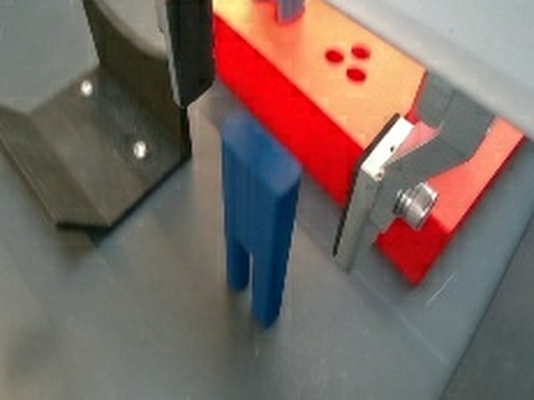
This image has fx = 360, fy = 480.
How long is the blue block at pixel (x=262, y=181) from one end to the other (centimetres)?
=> 9.6 centimetres
